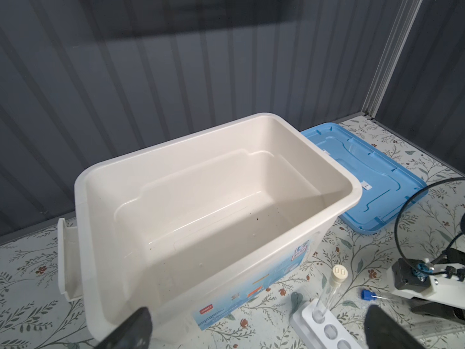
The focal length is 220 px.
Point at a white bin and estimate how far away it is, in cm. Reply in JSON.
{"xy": [215, 134], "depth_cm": 37.0}
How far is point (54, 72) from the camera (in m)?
0.342
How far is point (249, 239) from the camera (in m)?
0.426
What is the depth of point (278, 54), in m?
0.514
